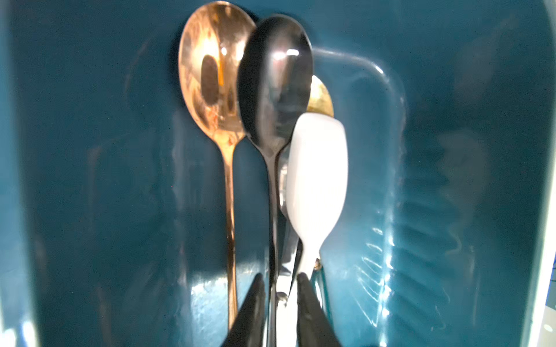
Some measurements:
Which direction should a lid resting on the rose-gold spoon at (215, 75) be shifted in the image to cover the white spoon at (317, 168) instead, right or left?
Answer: Right
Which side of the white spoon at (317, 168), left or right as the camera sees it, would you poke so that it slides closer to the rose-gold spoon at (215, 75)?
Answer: Right
